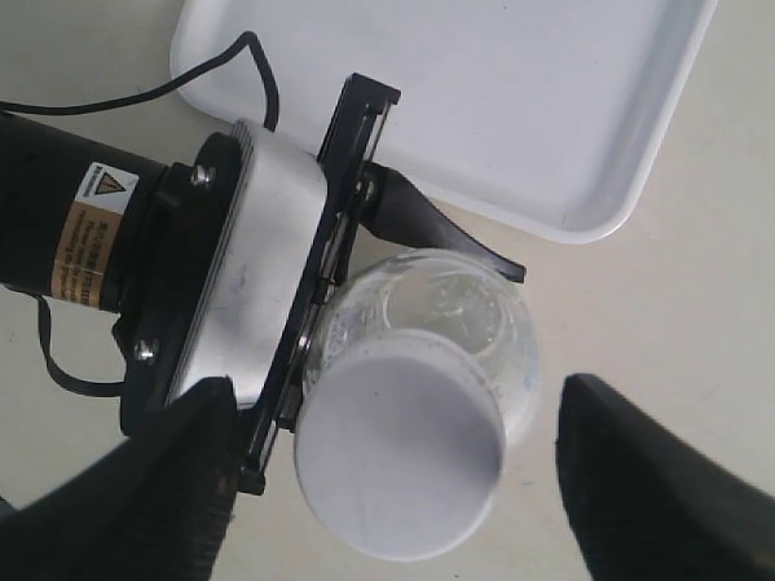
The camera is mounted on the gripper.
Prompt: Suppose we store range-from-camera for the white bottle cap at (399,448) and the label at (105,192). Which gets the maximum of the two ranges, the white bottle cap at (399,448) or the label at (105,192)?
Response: the label

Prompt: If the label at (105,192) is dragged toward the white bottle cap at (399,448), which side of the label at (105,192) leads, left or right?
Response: right

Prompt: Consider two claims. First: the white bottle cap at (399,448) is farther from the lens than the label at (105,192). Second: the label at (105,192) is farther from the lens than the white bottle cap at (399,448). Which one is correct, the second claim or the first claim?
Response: the second claim

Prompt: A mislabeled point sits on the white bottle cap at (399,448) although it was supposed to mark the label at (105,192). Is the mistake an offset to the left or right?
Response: right

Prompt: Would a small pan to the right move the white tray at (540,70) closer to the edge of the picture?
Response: no

